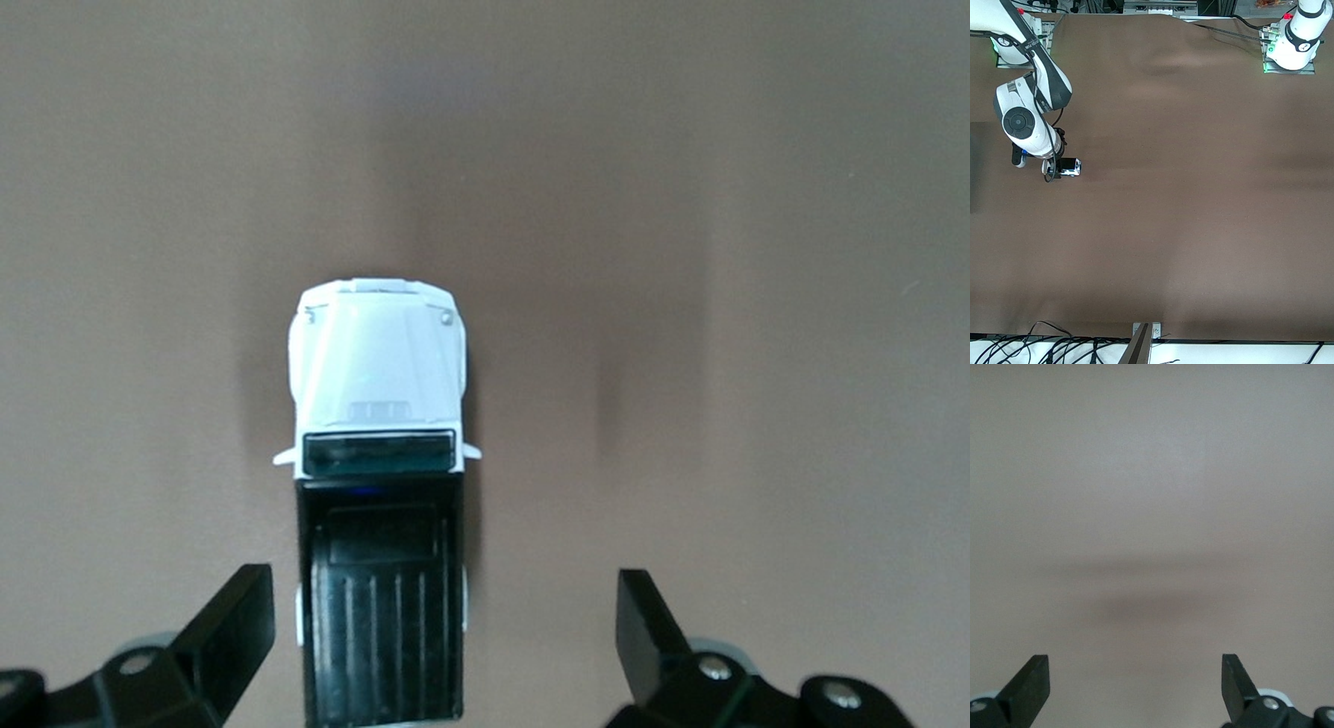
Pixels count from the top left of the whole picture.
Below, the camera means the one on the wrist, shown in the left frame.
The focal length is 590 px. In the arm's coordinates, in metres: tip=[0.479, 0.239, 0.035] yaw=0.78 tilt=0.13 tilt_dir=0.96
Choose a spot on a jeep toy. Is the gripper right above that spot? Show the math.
Jeep toy: pixel (381, 411)
Spot straight below the gripper: (450, 580)
Gap right in the image ≈ -0.017 m
Gap up in the image ≈ 0.047 m
Image right, in the arm's axes = (cos(yaw), sin(yaw)) = (cos(0.78), sin(0.78)) = (0.711, 0.703)
Image up, in the arm's axes = (-sin(yaw), cos(yaw)) = (-0.703, 0.711)
Move = gap right * image right + gap up * image up = -0.017 * (0.711, 0.703) + 0.047 * (-0.703, 0.711) = (-0.045, 0.021) m
Goal = tip + move = (0.479, 0.239) + (-0.045, 0.021) = (0.434, 0.260) m
Length of the move = sqrt((-0.045)^2 + 0.021^2) = 0.050 m
Lined up (within 0.02 m)? 0.050 >= 0.02, so no
